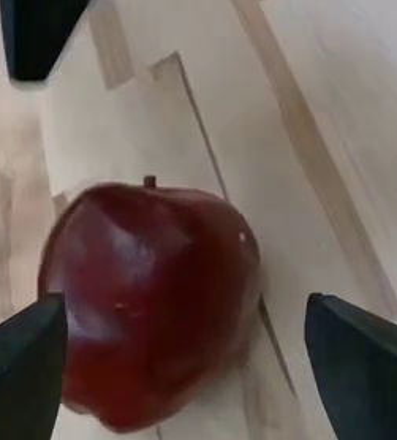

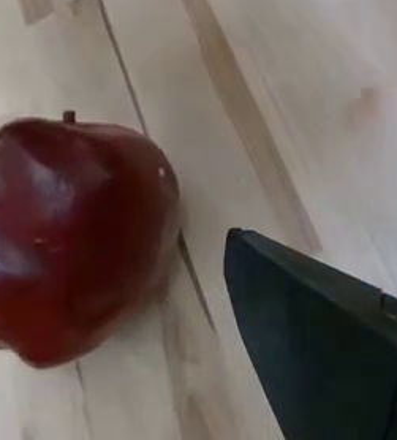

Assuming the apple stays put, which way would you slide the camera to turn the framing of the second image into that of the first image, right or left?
left
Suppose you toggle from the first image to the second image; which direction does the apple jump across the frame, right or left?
left
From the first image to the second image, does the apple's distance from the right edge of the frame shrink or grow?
grow
